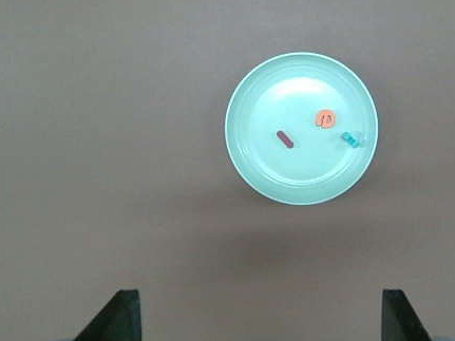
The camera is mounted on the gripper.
would 300mm of forward travel leave the gripper short of the green plate at (281, 96)
True or false? True
How do I reposition the tool tip sideways and up or down so it's aimed at the green plate at (281, 96)? 0mm right; 91mm up
